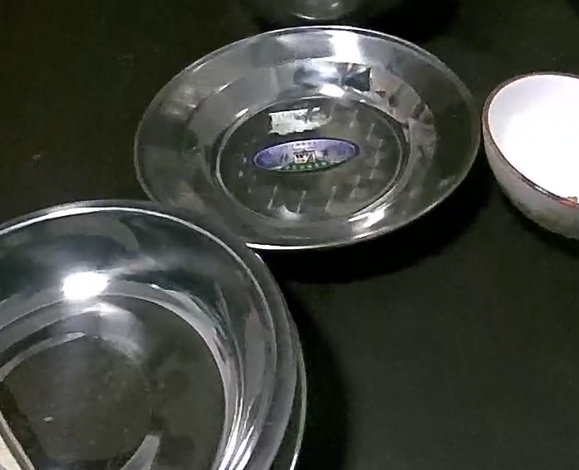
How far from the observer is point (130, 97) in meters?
0.360

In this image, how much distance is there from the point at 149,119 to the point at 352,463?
187 mm

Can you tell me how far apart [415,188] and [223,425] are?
0.462ft

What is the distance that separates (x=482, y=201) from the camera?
0.275 metres

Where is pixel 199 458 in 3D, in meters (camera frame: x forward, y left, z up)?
(0.174, 0.026, -0.066)

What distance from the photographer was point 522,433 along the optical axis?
204 mm

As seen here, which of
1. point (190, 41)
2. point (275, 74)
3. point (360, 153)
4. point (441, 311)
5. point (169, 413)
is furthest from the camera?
point (190, 41)

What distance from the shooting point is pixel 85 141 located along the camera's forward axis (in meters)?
0.339

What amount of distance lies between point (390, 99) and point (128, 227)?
0.517 ft

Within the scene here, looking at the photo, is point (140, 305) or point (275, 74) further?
point (275, 74)

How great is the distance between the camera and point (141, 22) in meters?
0.421

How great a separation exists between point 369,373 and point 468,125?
0.125m

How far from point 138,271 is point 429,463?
0.414 feet

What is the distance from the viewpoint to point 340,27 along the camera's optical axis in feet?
1.074

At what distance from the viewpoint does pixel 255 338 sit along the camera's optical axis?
0.185 metres

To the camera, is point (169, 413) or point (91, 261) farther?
point (91, 261)

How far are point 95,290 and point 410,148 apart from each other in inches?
6.30

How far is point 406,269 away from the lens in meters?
0.255

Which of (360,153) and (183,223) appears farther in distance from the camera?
(360,153)

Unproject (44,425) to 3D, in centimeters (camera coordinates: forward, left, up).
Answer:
(19.4, 8.4, -6.5)

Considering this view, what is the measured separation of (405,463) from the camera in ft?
0.664

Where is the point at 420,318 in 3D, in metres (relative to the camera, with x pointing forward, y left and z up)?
(0.240, -0.052, -0.032)

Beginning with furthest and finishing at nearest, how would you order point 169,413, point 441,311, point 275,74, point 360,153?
point 275,74
point 360,153
point 441,311
point 169,413
